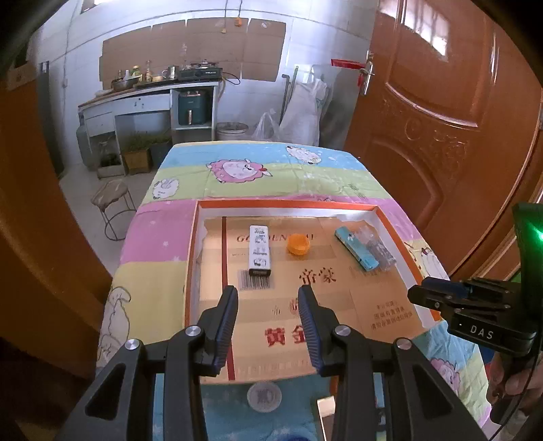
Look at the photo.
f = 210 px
How far is the orange cap seen at x=299, y=243 from me, looking through this camera?
A: 270 millimeters
B: 510 millimeters
A
How far does the orange-rimmed shallow box seen at x=193, y=244 lie from the point of view of this shot?
A: 146 millimeters
B: 236 millimeters
B
From the camera, how far is the stool seen at x=114, y=200?
A: 545 millimeters
B: 339 millimeters
C: 1407 millimeters
D: 875 millimeters
D
dist the orange cap seen at x=299, y=243 to the orange-rimmed shallow box seen at x=193, y=244?
A: 133 millimeters
B: 68 millimeters
C: 34 millimeters
D: 260 millimeters
A
How far away from the viewer does the teal lighter seen at x=356, y=248 sit?
A: 82 millimeters
B: 279 millimeters
C: 152 millimeters
D: 45 millimeters
B
Measure how much further back the surface at x=211, y=167 is relative to the surface at x=277, y=393.
A: 179 millimeters
B: 263 millimeters
B
Depth check: which is nearer the camera, the surface at x=321, y=107 or the white printed box seen at x=260, y=246?
A: the surface at x=321, y=107
B: the white printed box seen at x=260, y=246
B
